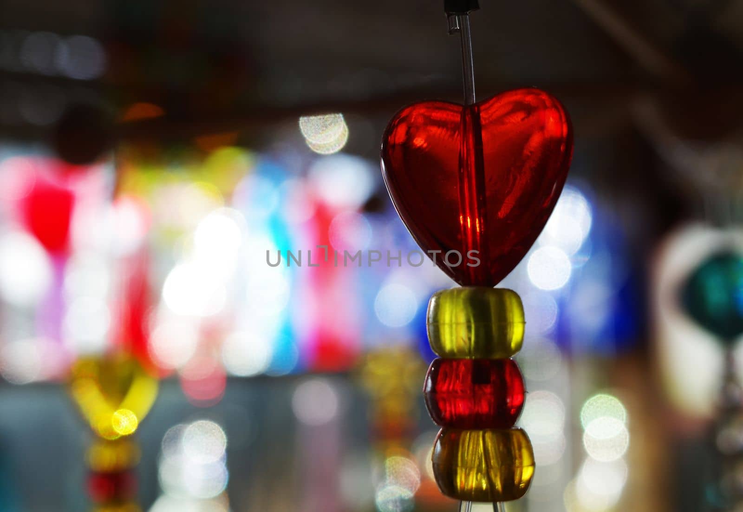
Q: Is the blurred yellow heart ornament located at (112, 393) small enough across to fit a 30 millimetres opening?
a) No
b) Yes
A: b
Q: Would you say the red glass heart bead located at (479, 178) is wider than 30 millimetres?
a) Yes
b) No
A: b
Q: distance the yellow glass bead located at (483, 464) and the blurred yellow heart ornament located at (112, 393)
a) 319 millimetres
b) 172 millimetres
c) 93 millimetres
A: c
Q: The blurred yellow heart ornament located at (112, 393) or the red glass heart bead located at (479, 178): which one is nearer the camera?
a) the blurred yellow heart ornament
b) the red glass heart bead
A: b
